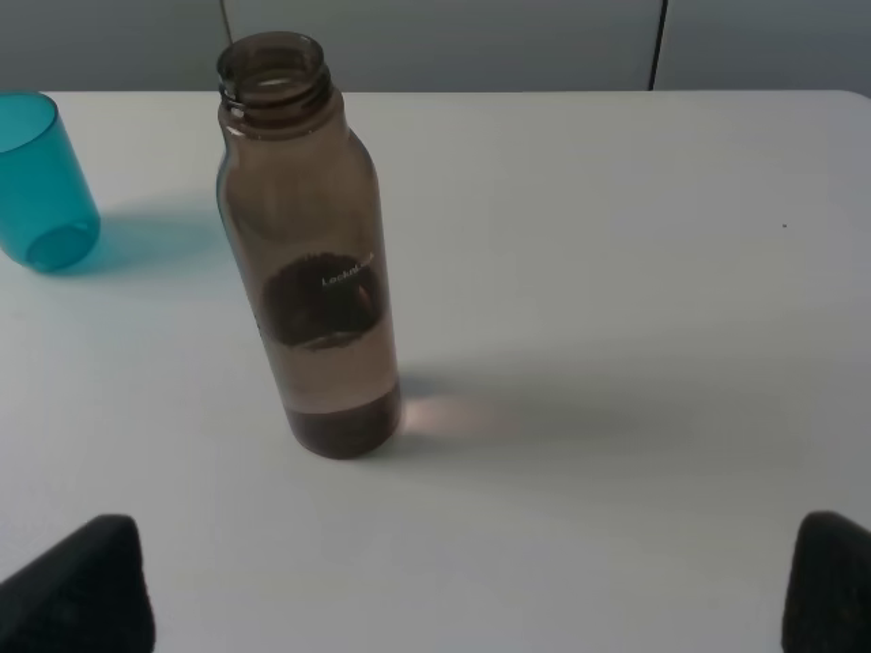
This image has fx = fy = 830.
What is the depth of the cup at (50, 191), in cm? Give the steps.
Actual size ~ 11.2 cm
Endpoints: (50, 99), (50, 272)
Size in pixels = 272 - 99 = 173 px
Depth = focal length * actual size / size in pixels = 830 * 11.2 / 173 = 53.7 cm
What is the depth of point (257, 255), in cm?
34.2
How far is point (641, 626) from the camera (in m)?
0.393
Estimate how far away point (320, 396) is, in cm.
41.4
